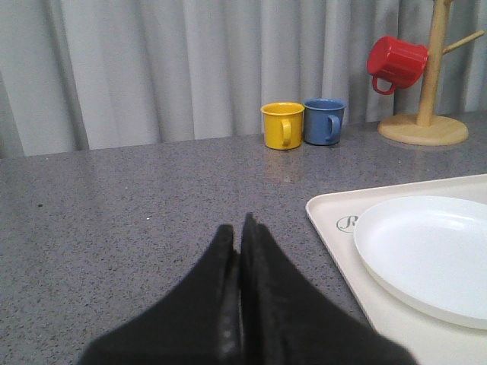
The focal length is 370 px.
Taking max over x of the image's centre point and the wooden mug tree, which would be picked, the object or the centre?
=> the object
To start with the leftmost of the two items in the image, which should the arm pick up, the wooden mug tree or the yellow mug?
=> the yellow mug
